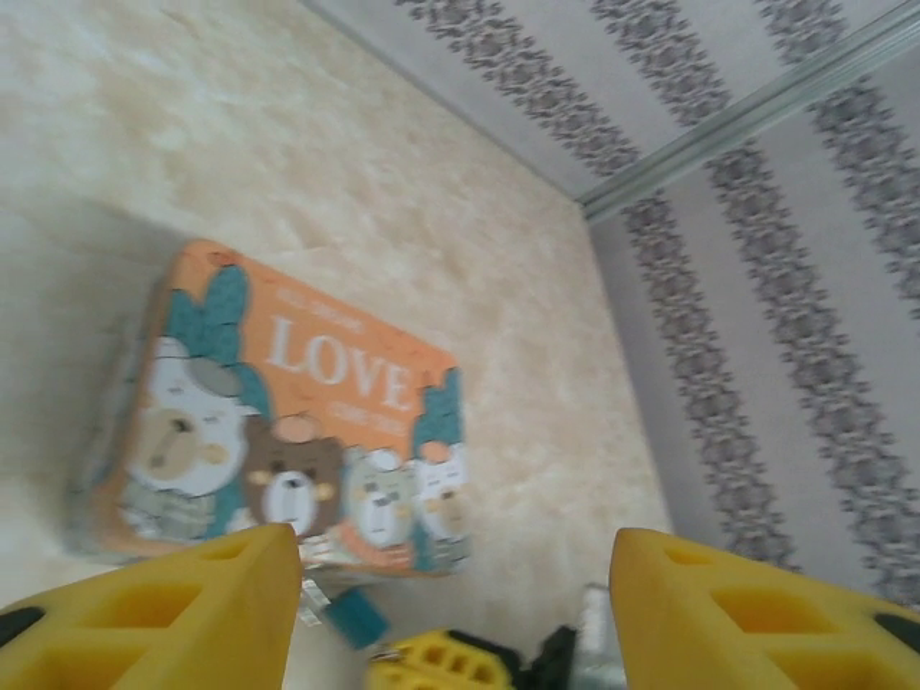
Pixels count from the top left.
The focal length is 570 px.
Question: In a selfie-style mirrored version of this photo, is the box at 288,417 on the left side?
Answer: no

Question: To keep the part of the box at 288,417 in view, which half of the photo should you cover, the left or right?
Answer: right

